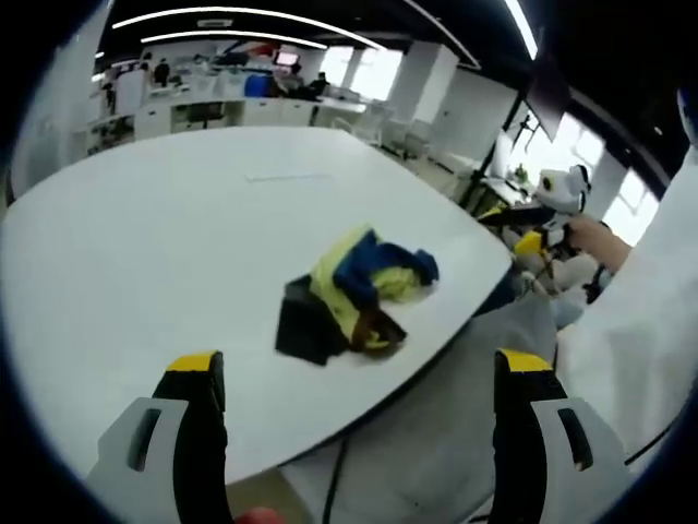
| depth margin point (388, 62) over point (389, 376) | 431.5 cm |
| point (275, 393) or point (207, 174) farther away | Point (207, 174) |
| range to point (193, 274) | 29.6 cm |
| point (247, 94) distance from lens | 178.4 cm |
| range to point (380, 115) | 232.2 cm |
| estimated 3D distance, point (193, 274) to point (247, 94) | 246.6 cm |
